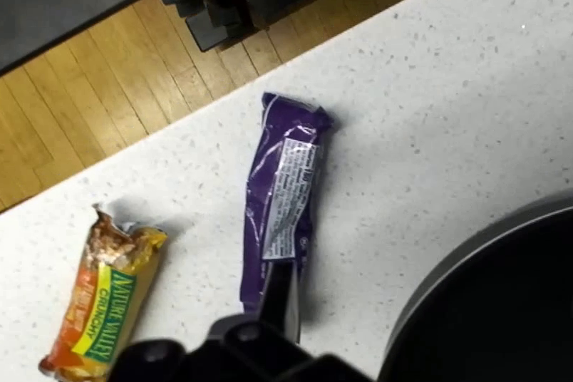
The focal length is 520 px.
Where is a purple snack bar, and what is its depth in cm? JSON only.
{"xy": [294, 122], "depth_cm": 28.4}
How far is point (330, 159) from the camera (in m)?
0.311
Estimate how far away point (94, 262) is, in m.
0.309
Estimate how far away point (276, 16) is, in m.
1.022
